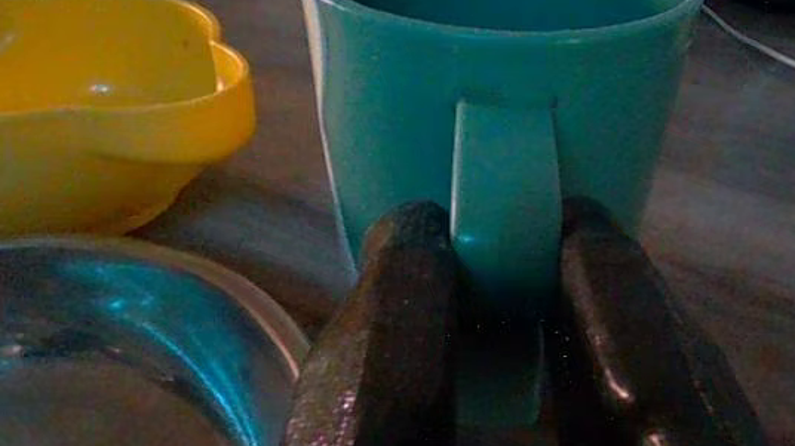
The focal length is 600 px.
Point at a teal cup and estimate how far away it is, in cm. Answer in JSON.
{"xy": [499, 62], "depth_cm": 9.0}
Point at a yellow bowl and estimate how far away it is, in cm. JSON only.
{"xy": [123, 92], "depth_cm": 21.6}
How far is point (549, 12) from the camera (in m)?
0.166
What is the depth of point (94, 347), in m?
0.137
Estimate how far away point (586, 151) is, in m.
0.104
